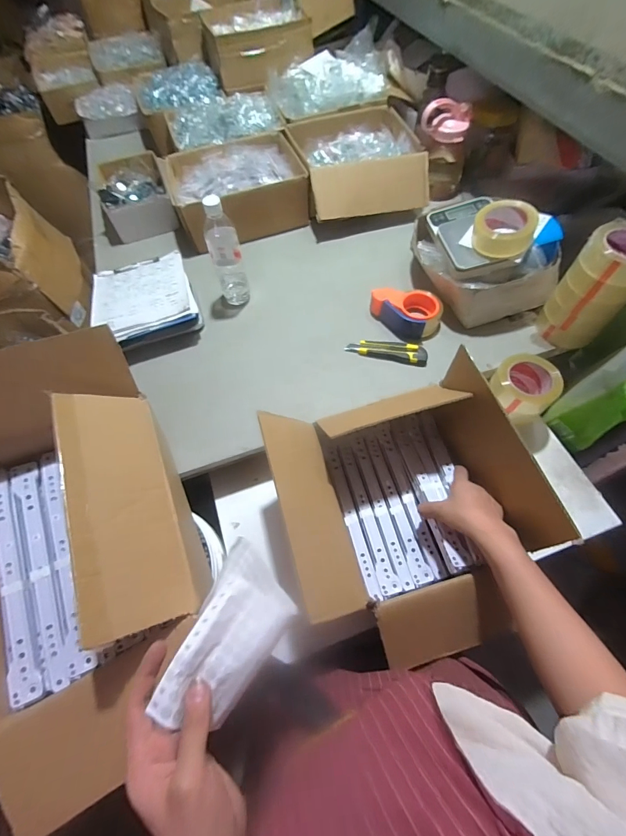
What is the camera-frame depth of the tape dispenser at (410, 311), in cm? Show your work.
Edges: (370, 311), (442, 311)
True size across the line of sight ≈ 15.7 cm
Size in the image = 442 - 370 = 72 px
Focal length ≈ 360 px
Distance from the camera = focal length * true size / size in the image = 360 * 15.7 / 72 = 78.5 cm
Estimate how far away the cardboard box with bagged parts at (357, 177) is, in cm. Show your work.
Edges: (309, 179), (427, 155)
True size across the line of sight ≈ 32.9 cm
Size in the image = sqrt((427 - 309)^2 + (179 - 155)^2) = 120 px
Distance from the camera = focal length * true size / size in the image = 360 * 32.9 / 120 = 98.7 cm
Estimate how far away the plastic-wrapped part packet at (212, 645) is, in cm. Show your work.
Edges: (257, 551), (162, 728)
True size across the line of sight ≈ 18.5 cm
Size in the image = sqrt((257 - 162)^2 + (728 - 551)^2) = 201 px
Distance from the camera = focal length * true size / size in the image = 360 * 18.5 / 201 = 33.1 cm
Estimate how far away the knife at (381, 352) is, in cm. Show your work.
Edges: (346, 346), (427, 360)
True size across the line of sight ≈ 17.4 cm
Size in the image = sqrt((427 - 346)^2 + (360 - 346)^2) = 82 px
Distance from the camera = focal length * true size / size in the image = 360 * 17.4 / 82 = 76.4 cm
